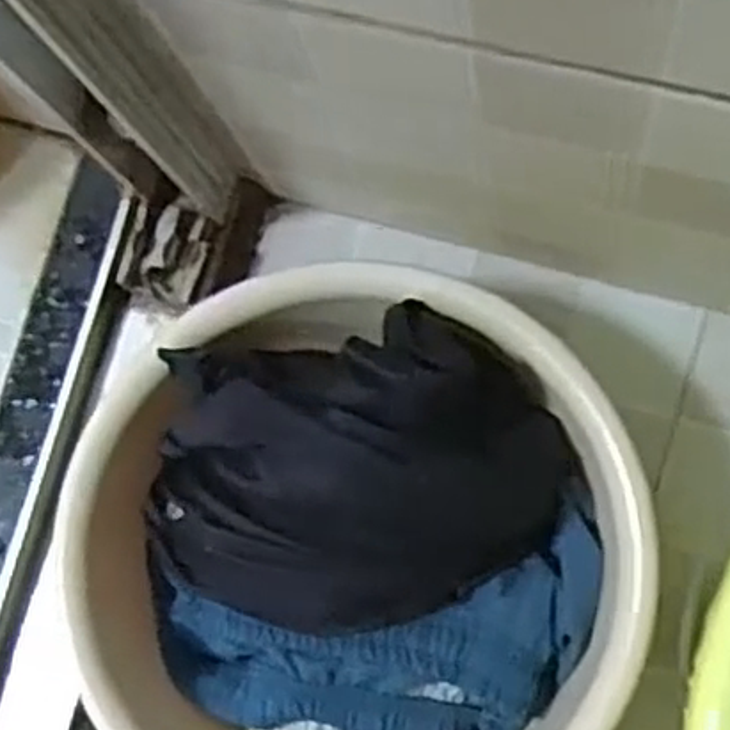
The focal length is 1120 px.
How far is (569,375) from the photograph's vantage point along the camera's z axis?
0.592 meters

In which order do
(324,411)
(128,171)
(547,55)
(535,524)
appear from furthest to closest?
(128,171) → (535,524) → (324,411) → (547,55)

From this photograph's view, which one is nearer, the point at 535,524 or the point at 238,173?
the point at 535,524

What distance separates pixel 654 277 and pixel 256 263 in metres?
0.258

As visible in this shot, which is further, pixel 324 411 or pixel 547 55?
pixel 324 411

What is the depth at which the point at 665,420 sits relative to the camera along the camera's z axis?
2.279ft

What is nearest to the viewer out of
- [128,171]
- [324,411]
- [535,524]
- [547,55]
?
[547,55]

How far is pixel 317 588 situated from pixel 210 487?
0.078 m

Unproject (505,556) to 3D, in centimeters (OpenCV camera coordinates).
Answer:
(7.7, 10.5, 60.9)

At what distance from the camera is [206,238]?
70.1 cm

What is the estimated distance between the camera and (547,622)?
602 millimetres

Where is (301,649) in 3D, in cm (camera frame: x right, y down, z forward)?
(-3.5, 15.7, 60.9)

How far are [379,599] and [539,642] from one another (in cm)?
9.1

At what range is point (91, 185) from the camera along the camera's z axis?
2.470 ft

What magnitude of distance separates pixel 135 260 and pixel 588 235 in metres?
0.280

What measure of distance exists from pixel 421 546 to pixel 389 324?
4.69 inches

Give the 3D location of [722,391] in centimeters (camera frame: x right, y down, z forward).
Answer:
(21.8, 1.7, 69.1)

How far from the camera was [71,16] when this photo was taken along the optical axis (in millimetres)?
493

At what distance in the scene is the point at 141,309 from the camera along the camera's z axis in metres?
0.721

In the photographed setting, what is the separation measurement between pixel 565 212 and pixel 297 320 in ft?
0.527

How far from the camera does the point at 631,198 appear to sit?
0.598m

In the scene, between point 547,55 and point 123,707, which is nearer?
point 547,55

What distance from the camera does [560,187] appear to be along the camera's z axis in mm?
604
